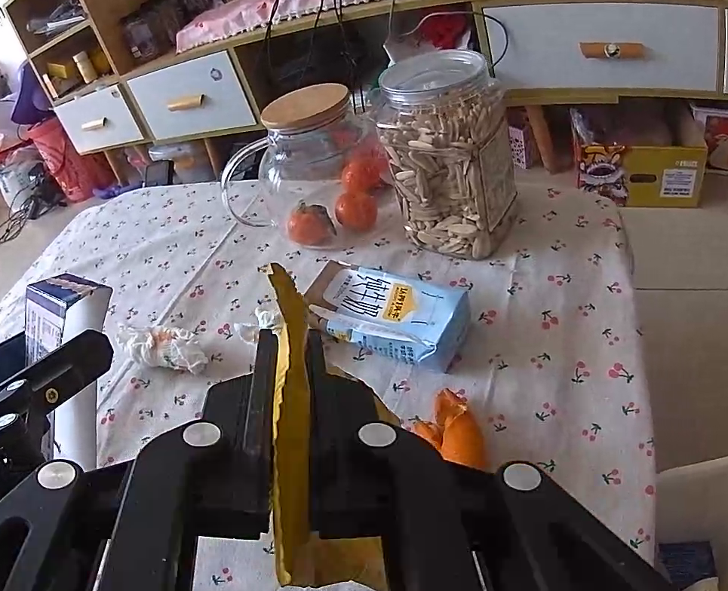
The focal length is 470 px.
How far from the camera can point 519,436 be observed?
0.863 ft

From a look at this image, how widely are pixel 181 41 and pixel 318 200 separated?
86.7 centimetres

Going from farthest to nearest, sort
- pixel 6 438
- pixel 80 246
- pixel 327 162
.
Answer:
1. pixel 80 246
2. pixel 327 162
3. pixel 6 438

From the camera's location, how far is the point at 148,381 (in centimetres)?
35.9

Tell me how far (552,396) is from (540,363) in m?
0.03

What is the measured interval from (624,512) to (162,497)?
0.829 feet

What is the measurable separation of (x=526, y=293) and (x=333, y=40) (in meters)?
0.81

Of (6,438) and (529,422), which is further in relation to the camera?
(529,422)

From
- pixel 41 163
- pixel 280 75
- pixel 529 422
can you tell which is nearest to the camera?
pixel 529 422

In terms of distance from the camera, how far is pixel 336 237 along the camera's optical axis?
0.43m

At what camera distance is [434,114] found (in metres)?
0.31

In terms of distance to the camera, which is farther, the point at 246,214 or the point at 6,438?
the point at 246,214

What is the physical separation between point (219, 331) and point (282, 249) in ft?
0.35

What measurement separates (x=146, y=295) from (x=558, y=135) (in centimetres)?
82.3

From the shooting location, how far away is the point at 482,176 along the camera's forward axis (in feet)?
1.06

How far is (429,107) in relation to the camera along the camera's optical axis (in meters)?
0.30

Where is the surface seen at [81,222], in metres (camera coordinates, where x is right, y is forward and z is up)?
(-0.446, 0.636, 0.108)

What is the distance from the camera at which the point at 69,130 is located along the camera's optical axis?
3.978 feet

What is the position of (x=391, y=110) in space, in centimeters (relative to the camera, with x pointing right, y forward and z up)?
(2.3, 32.5, 13.5)

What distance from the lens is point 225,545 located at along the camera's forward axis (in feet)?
0.82

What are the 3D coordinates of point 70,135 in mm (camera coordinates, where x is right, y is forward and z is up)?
(-948, 1229, 505)

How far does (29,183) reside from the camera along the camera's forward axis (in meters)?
1.60

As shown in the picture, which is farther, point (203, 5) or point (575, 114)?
point (203, 5)
